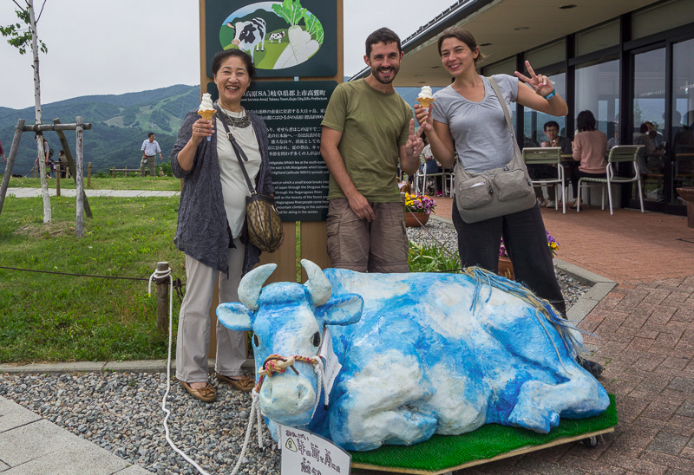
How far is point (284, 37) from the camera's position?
4137 mm

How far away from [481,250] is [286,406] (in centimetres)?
201

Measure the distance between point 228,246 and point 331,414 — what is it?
4.92 feet

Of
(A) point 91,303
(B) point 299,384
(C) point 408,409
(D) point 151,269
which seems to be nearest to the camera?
(B) point 299,384

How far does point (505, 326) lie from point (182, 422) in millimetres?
2010

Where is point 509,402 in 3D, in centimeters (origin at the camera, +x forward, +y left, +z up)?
(289, -82, -84)

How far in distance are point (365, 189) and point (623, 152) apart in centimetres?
822

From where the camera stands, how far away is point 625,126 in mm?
11133

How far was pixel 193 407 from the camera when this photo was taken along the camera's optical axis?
366cm

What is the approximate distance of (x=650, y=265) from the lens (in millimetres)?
6688

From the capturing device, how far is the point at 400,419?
2.63 metres

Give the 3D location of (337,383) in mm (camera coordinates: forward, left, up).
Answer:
(2623, 46, -671)

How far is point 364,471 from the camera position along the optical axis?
112 inches

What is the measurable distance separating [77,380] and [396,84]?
19.9 metres

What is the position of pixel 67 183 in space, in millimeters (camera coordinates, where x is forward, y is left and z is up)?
(19609, 9599, 1860)

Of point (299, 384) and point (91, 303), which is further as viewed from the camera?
point (91, 303)

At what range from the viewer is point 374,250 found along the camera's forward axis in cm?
393

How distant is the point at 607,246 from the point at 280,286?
21.7 ft

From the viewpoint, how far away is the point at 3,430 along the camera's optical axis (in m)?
3.33

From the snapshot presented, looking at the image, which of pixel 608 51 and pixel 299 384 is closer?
pixel 299 384

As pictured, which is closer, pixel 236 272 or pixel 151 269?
pixel 236 272

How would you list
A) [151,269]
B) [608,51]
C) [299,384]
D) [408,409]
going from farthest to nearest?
[608,51] > [151,269] > [408,409] > [299,384]

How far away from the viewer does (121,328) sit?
4.97 m
